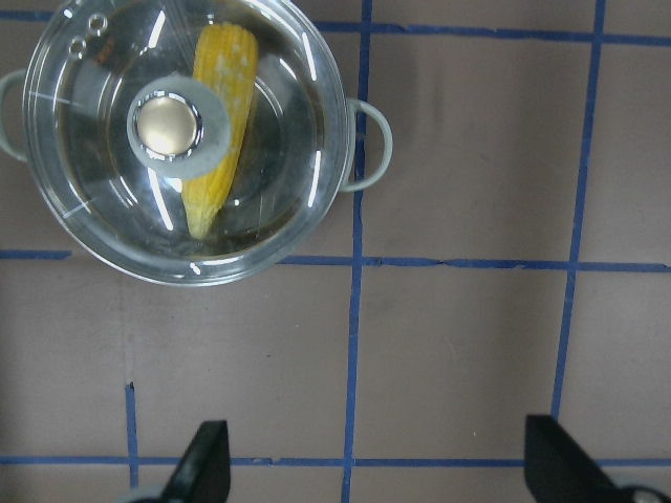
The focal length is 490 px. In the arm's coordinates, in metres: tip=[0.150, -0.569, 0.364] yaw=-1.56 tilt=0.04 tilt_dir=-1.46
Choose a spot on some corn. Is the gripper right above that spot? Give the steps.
Corn: pixel (226, 51)
Where the gripper would land: (337, 269)
Offset right in the image ~ -0.087 m
Offset up in the image ~ 0.194 m
Image right, in the arm's axes = (cos(yaw), sin(yaw)) = (cos(-1.56), sin(-1.56)) = (0.011, -1.000)
Image up, in the arm's axes = (-sin(yaw), cos(yaw)) = (1.000, 0.011)
Move = offset right * image right + offset up * image up = -0.087 * (0.011, -1.000) + 0.194 * (1.000, 0.011) = (0.193, 0.089) m
New position = tip + move = (0.150, -0.569) + (0.193, 0.089) = (0.343, -0.480) m
Length of the move = sqrt(0.193**2 + 0.089**2) = 0.213 m
Lined up (within 0.02 m)? 0.213 >= 0.02, so no
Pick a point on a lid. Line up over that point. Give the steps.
Lid: pixel (159, 102)
Where the gripper would land: (337, 269)
Offset right in the image ~ -0.114 m
Offset up in the image ~ 0.137 m
Image right, in the arm's axes = (cos(yaw), sin(yaw)) = (cos(-1.56), sin(-1.56)) = (0.011, -1.000)
Image up, in the arm's axes = (-sin(yaw), cos(yaw)) = (1.000, 0.011)
Move = offset right * image right + offset up * image up = -0.114 * (0.011, -1.000) + 0.137 * (1.000, 0.011) = (0.136, 0.116) m
New position = tip + move = (0.150, -0.569) + (0.136, 0.116) = (0.286, -0.453) m
Length of the move = sqrt(0.136**2 + 0.116**2) = 0.179 m
Lined up to begin with (within 0.02 m)? 0.179 >= 0.02, so no
